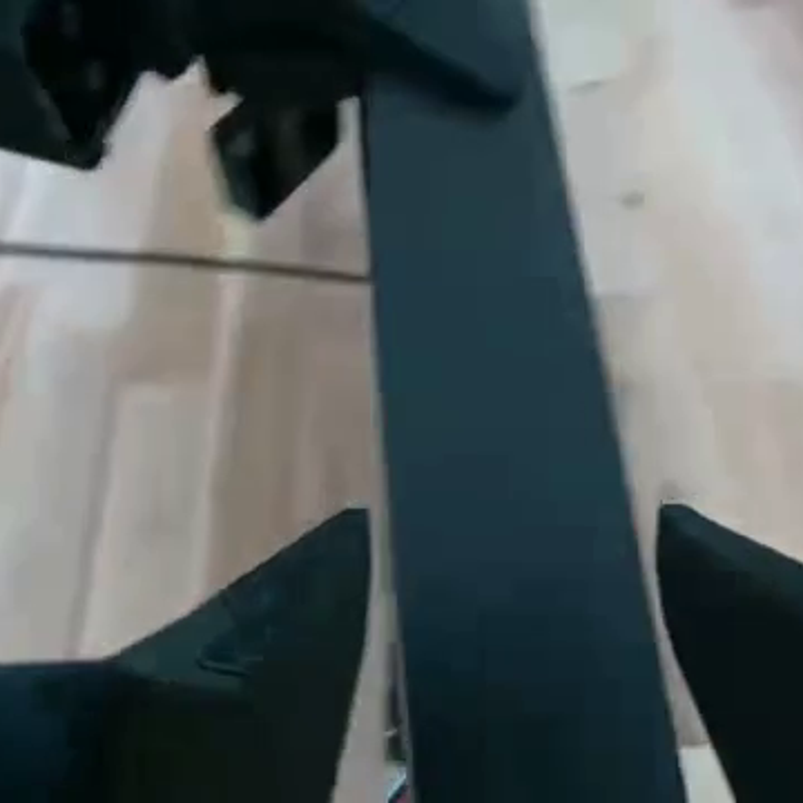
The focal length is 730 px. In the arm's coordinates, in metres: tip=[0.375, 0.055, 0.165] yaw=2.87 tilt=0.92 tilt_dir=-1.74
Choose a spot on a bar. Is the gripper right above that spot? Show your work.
Bar: pixel (487, 447)
Going straight down, the gripper lands at: (521, 572)
Gap right in the picture ≈ -0.005 m
Gap up in the picture ≈ 0.025 m
Picture right, in the arm's axes = (cos(yaw), sin(yaw)) = (cos(2.87), sin(2.87)) = (-0.963, 0.268)
Picture up, in the arm's axes = (-sin(yaw), cos(yaw)) = (-0.268, -0.963)
Move = gap right × picture right + gap up × picture up = -0.005 × (-0.963, 0.268) + 0.025 × (-0.268, -0.963) = (-0.002, -0.025) m
Goal = tip + move = (0.375, 0.055) + (-0.002, -0.025) = (0.373, 0.030) m
Distance to move = √((-0.002)² + (-0.025)²) = 0.025 m
Lined up (within 0.02 m)? 0.025 ≥ 0.02, so no
